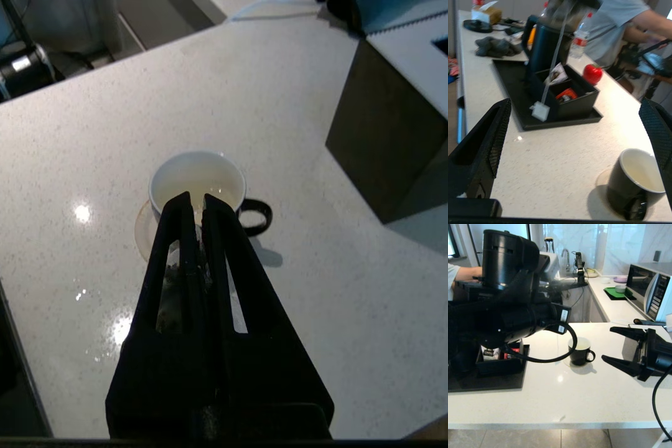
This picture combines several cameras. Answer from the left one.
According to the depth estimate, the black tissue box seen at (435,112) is 35.9 centimetres from the camera.
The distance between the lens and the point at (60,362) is 39.1 centimetres.
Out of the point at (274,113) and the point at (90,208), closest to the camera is the point at (90,208).
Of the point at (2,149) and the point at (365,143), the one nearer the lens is the point at (365,143).
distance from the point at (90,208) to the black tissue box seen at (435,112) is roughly 36.1 centimetres
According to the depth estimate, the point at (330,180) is 51.1 centimetres from the camera.
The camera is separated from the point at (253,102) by 57.4 centimetres.
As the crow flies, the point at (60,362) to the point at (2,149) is 31.2 centimetres.
